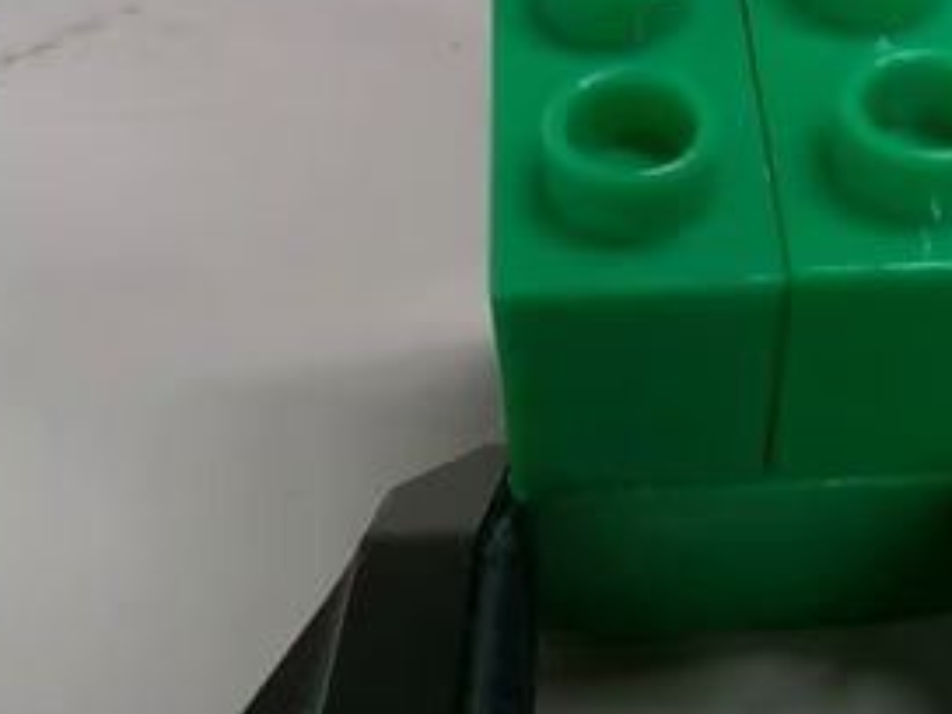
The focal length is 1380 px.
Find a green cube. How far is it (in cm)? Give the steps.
Pixel: (635, 222)
Opposite edges: (491, 201), (771, 182)
Size in pixels = √((771 − 491)² + (201 − 182)²) = 281 px
Actual size ≈ 1.7 cm
Distance from the camera = focal length × actual size ÷ size in pixels = 1380 × 1.7 ÷ 281 = 8.3 cm
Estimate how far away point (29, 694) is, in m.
0.099
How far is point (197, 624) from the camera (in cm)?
10.1
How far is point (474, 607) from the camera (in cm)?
8.2
